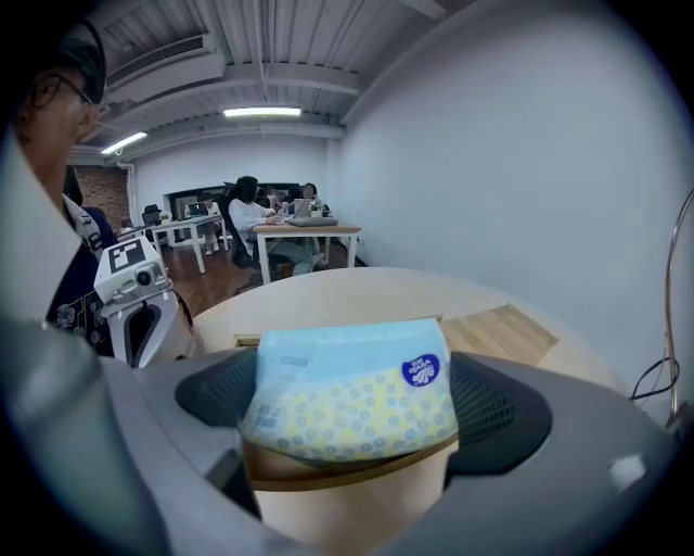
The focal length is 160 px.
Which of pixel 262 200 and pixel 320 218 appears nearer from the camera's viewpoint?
pixel 320 218

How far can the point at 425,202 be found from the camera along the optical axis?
4.150 feet

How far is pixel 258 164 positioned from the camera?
308.8 cm

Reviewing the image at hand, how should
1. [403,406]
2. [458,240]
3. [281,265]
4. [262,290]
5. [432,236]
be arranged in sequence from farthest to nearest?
[281,265] > [432,236] > [458,240] > [262,290] > [403,406]

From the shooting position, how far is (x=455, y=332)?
17.4cm

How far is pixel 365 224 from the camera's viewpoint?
2.250 metres

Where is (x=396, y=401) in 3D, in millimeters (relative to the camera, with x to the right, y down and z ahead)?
(23, 62, 68)

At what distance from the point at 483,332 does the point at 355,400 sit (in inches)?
8.06

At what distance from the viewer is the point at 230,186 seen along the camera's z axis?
122.6 cm

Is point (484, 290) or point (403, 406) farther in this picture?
point (484, 290)

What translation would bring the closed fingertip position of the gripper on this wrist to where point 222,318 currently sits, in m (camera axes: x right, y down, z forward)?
(-0.234, 0.031, 0.154)

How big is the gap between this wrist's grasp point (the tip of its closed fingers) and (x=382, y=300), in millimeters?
273

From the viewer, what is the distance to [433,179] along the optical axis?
1.145 metres

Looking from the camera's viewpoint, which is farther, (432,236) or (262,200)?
(262,200)

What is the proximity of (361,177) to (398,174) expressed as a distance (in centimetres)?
91.1

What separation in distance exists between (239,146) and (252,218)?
3388 mm

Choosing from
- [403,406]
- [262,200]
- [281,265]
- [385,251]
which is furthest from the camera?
[262,200]

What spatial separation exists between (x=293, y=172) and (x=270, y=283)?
404.4 centimetres

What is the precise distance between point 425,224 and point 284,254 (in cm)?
125.3

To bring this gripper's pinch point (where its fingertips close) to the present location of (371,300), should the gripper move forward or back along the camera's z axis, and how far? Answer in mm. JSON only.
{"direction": "forward", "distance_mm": 258}

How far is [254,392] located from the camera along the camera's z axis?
0.072 meters

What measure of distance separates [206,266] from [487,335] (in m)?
3.210

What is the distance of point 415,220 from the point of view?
1.402 meters

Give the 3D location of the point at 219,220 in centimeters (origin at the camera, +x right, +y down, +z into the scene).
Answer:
(-276.1, -113.2, 284.6)

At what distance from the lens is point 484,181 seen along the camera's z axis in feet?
2.532

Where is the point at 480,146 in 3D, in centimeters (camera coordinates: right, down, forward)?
(83.1, -81.7, 71.3)

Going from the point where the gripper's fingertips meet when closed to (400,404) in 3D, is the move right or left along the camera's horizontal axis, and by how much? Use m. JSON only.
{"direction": "right", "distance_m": 0.032}
